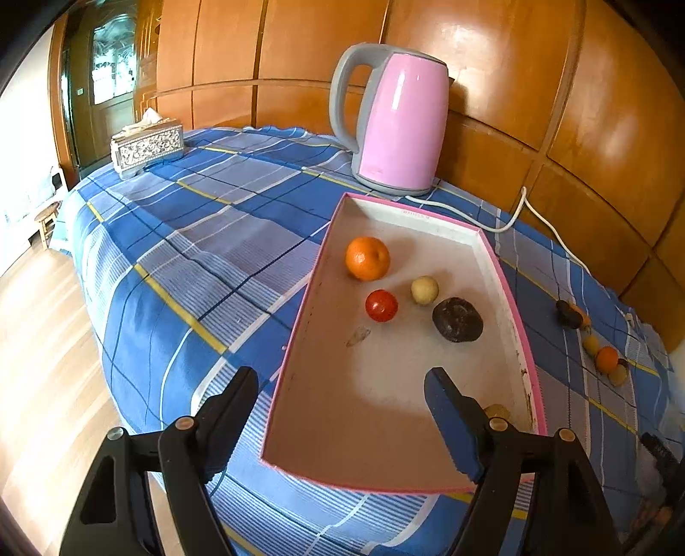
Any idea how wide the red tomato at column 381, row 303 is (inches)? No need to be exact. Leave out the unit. 1
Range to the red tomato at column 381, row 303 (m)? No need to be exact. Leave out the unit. 0.20
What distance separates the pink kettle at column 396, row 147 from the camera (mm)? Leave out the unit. 338
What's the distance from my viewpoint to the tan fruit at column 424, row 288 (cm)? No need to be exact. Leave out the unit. 22
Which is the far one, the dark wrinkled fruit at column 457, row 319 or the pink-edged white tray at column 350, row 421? dark wrinkled fruit
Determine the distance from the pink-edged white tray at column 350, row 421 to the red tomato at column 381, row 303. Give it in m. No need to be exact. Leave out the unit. 0.09
